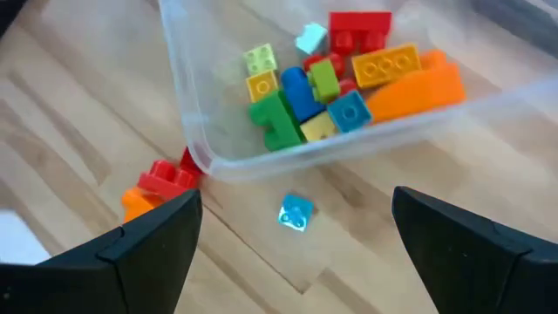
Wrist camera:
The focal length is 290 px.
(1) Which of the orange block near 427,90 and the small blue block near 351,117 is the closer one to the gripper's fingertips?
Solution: the small blue block
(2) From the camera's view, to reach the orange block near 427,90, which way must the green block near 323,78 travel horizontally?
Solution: right
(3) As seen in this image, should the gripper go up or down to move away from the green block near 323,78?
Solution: down
